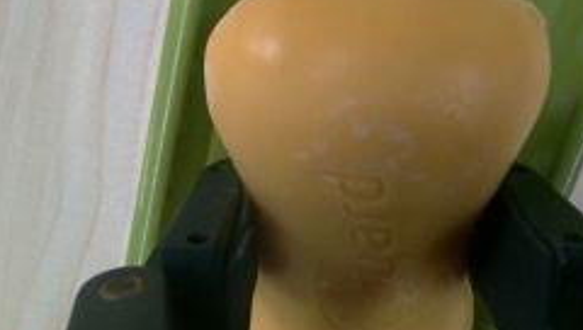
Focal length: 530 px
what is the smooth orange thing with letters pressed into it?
it's a bar of soap.
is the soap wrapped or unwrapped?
unwrapped
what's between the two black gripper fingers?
an orange bar of soap is between the gripper fingers.
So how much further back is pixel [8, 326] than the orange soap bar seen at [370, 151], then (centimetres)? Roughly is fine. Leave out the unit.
10
